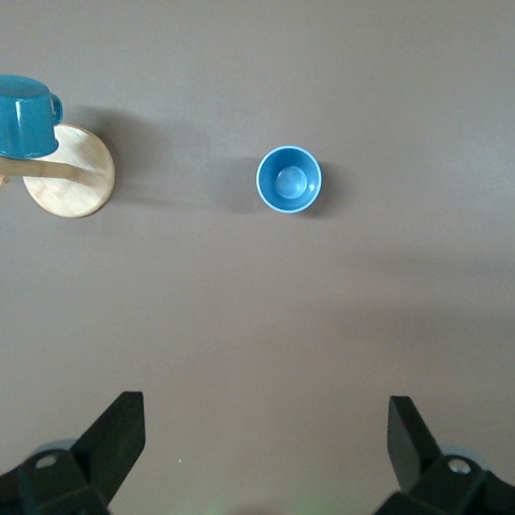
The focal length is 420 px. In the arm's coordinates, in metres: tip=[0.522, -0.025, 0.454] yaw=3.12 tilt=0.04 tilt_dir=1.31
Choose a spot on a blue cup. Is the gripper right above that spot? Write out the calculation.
Blue cup: at (21, 112)
Spot straight below the gripper: (289, 265)
Error right in the picture ~ -0.274 m
Error up in the picture ~ 0.192 m
Picture right, in the arm's axes = (cos(yaw), sin(yaw)) = (cos(3.12), sin(3.12)) = (-1.000, 0.022)
Picture up, in the arm's axes = (-sin(yaw), cos(yaw)) = (-0.022, -1.000)
Move = error right * picture right + error up * picture up = -0.274 * (-1.000, 0.022) + 0.192 * (-0.022, -1.000) = (0.270, -0.198) m
Target = tip + move = (0.522, -0.025) + (0.270, -0.198) = (0.792, -0.223) m
Distance to move = sqrt(0.270**2 + (-0.198)**2) = 0.335 m
Lined up (within 0.02 m)? 0.335 >= 0.02, so no
